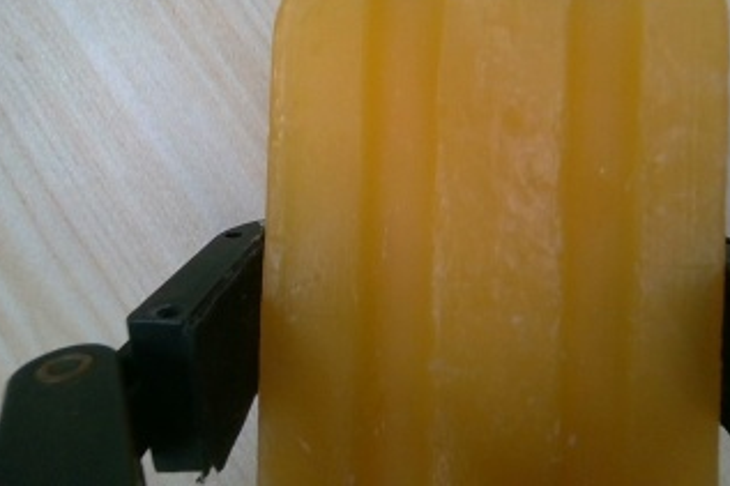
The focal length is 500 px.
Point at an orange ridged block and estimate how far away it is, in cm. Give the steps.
Location: (496, 270)
Opposite edges: (268, 218), (724, 231)
Size in the image = √((724 - 268)² + (231 - 218)²) = 456 px
Physical size ≈ 6.9 cm
Distance from the camera = focal length × physical size / size in the image = 500 × 6.9 / 456 = 7.6 cm
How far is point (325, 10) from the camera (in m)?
0.08
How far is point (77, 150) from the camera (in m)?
0.10
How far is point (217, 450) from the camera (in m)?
0.07
